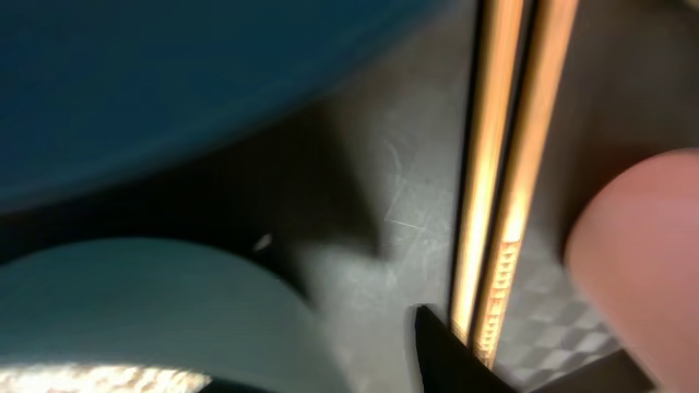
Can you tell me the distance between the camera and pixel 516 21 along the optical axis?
8.0 cm

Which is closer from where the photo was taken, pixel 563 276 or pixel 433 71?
pixel 433 71

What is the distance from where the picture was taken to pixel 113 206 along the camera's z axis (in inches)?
3.16

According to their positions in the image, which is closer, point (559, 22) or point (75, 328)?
point (75, 328)

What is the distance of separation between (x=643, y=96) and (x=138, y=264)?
0.447ft

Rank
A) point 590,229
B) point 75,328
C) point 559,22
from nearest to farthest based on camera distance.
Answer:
point 75,328, point 559,22, point 590,229

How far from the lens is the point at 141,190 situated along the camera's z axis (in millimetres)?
80

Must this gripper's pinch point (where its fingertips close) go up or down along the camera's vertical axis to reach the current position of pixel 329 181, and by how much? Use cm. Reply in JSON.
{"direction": "up", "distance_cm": 3.8}

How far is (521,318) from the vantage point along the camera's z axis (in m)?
0.134

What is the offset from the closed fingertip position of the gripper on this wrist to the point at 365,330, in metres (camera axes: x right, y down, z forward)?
(0.005, 0.011, 0.024)

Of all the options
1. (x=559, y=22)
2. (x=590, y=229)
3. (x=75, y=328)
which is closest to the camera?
(x=75, y=328)

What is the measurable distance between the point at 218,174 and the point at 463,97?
6.3 cm

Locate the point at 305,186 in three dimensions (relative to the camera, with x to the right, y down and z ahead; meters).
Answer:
(-0.012, -0.003, 0.090)

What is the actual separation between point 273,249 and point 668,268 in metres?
0.099

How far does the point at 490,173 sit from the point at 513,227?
0.068 ft

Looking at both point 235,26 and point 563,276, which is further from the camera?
point 563,276

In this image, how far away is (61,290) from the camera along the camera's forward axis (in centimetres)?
6.7

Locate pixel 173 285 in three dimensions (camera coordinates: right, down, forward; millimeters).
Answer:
(-36, 18, 71)

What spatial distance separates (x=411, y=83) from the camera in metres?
0.084

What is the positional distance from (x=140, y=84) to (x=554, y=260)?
132 millimetres

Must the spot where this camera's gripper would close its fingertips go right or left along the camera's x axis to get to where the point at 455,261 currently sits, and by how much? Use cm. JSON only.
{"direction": "right", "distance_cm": 3.4}

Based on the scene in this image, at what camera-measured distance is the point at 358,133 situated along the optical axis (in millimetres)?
87

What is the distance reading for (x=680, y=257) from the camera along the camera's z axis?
0.083m

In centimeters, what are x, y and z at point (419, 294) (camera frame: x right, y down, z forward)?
(2.2, 3.2, 11.7)

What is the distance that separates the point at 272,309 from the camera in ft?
0.264

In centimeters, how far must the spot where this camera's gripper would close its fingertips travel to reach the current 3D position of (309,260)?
2.0
